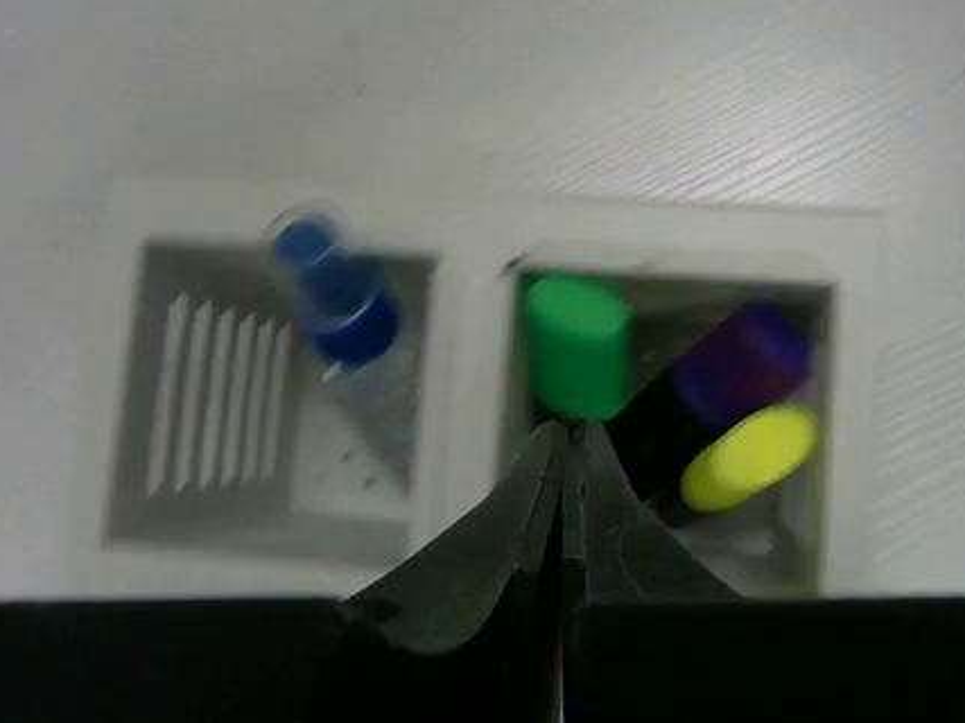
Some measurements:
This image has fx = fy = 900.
To list the blue cap located at [346, 317] after the green cap located at [579, 319] when naming things across the image from one edge to the other, which edge, right or left, do you begin at?
Right
In the camera image, which one lacks the other on its right side: the green cap located at [579, 319] or the blue cap located at [346, 317]?
The green cap
